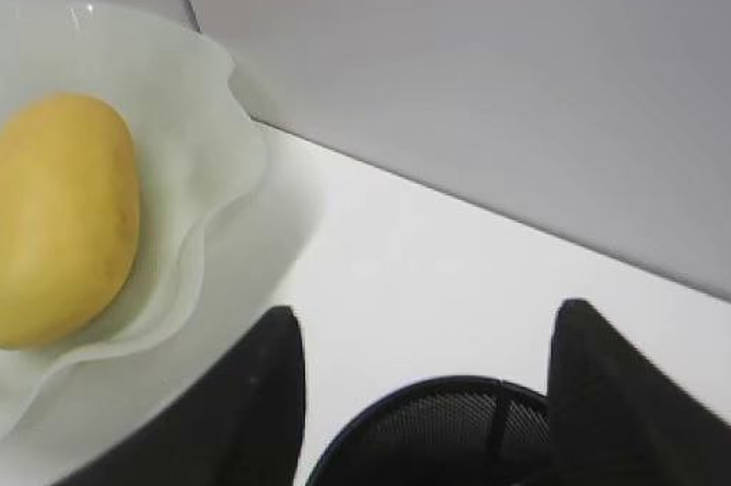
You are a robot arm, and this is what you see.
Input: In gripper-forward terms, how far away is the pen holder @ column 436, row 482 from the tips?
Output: Roughly 3.6cm.
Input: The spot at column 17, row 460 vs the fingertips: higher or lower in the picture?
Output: Lower.
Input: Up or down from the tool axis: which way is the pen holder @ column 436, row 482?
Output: Down.
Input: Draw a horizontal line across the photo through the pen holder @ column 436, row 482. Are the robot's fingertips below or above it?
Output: Above.
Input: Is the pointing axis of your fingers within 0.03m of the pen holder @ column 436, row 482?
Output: No.
